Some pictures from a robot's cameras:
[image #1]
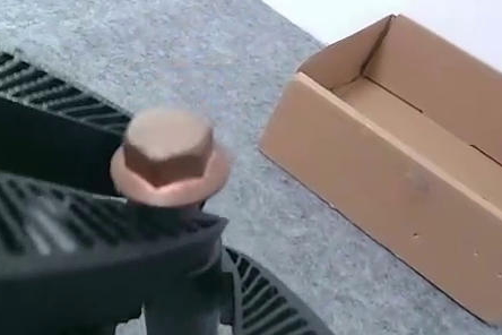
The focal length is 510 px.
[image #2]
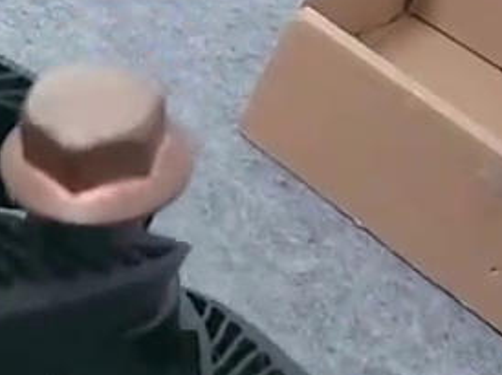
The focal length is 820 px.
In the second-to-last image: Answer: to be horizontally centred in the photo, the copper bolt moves right.
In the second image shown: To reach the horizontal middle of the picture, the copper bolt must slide right.
